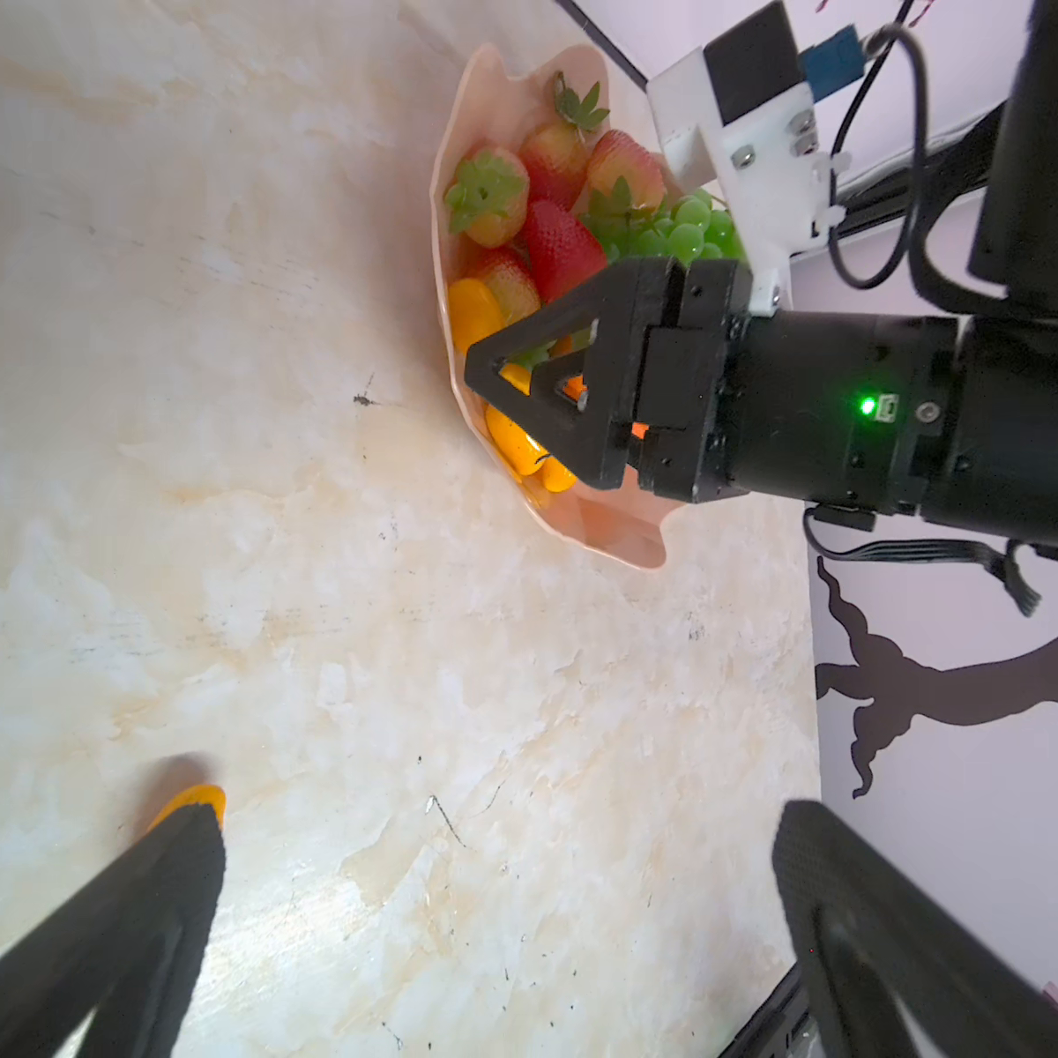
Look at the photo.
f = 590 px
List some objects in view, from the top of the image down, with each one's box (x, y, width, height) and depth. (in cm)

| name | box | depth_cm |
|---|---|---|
| red strawberry | [519, 73, 90, 135] | 29.8 |
| red strawberry | [587, 130, 78, 79] | 29.2 |
| red strawberry | [444, 144, 85, 104] | 25.8 |

